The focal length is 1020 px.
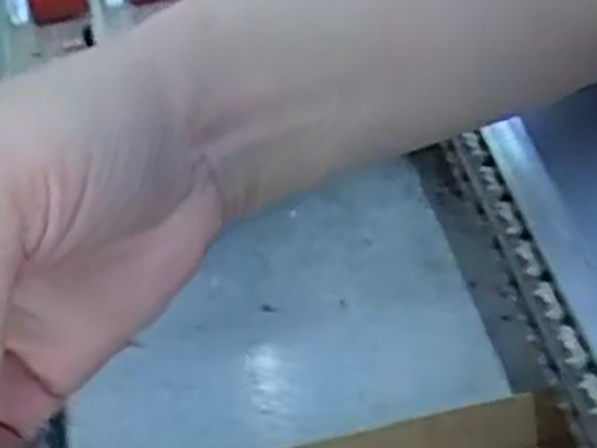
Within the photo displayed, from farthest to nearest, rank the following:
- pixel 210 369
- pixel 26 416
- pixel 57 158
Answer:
1. pixel 210 369
2. pixel 26 416
3. pixel 57 158

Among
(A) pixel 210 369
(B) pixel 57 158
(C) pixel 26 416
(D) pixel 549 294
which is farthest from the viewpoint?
(A) pixel 210 369

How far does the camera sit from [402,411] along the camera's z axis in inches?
17.43

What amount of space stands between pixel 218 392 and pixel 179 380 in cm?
1.9

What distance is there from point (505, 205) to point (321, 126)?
6.09 inches

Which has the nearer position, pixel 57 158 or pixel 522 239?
pixel 57 158

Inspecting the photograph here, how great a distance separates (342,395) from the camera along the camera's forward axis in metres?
0.452

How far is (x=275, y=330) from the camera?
18.93 inches

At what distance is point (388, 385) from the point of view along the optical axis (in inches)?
17.86

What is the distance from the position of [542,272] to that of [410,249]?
145mm

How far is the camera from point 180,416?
1.474 feet

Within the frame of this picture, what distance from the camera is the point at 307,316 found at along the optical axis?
48.4cm

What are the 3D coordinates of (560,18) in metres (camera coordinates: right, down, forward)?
(0.080, -0.063, 0.313)

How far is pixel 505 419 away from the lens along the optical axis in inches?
16.09

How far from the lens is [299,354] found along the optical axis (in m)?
0.470

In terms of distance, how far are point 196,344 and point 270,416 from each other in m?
0.052

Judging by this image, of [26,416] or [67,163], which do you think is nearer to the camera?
[67,163]

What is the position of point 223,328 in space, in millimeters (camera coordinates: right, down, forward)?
(-35, 50, 480)

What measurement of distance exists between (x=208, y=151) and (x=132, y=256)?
0.027m

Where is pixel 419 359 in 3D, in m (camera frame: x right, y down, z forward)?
(0.054, 0.061, 0.460)

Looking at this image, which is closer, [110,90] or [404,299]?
[110,90]

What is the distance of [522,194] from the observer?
1.228 feet
